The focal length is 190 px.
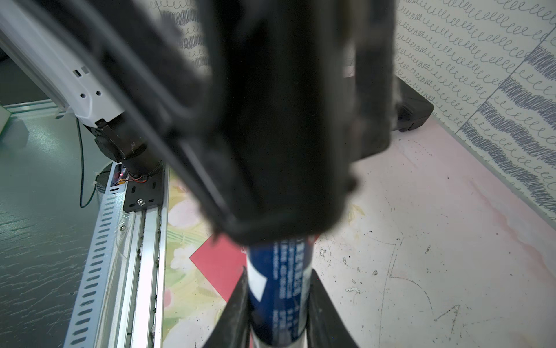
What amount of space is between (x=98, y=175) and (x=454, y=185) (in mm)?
780

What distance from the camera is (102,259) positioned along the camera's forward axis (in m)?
0.333

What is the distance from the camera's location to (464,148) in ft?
1.577

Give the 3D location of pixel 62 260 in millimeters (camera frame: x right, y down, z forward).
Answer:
(-363, 144, 331)

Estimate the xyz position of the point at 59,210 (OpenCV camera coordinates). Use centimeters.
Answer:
(-42.7, 7.4, 38.4)

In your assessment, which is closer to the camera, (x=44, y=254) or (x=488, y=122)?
(x=44, y=254)

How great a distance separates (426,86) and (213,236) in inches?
27.58

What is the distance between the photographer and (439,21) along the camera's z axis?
1.684 ft

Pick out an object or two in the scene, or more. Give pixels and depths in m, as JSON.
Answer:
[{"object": "glue stick", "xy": [279, 271], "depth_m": 0.063}]

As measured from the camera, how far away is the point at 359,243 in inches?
13.88

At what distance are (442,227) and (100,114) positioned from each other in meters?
0.623

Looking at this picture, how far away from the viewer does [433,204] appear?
1.297ft

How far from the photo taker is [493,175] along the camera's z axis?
1.432 ft

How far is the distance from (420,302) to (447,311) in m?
0.037

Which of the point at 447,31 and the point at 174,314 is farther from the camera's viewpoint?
the point at 447,31

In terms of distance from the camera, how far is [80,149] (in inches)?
18.53

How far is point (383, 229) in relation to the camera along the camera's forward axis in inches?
14.42

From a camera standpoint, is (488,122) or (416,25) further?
(416,25)
